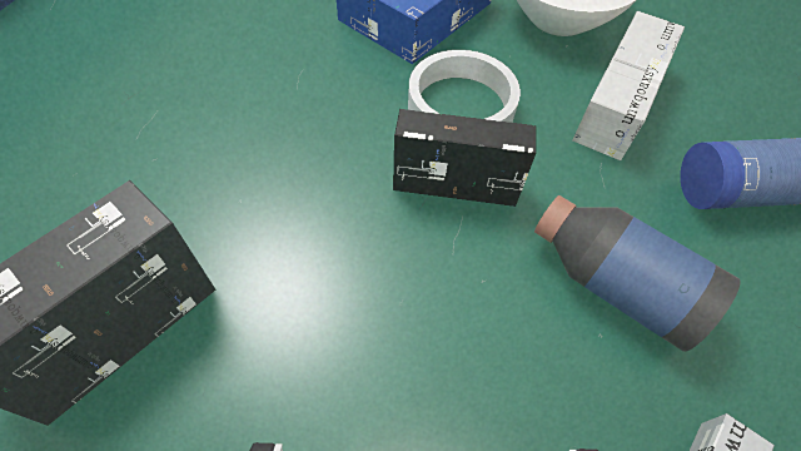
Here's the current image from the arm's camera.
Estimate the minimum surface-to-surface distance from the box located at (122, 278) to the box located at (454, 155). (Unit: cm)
14 centimeters

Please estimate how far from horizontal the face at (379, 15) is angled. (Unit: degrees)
90 degrees

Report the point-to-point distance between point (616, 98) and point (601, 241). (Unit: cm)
14 centimeters

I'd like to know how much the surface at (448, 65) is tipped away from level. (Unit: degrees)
90 degrees

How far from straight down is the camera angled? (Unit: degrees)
32 degrees

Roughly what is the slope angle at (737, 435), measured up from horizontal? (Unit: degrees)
0 degrees

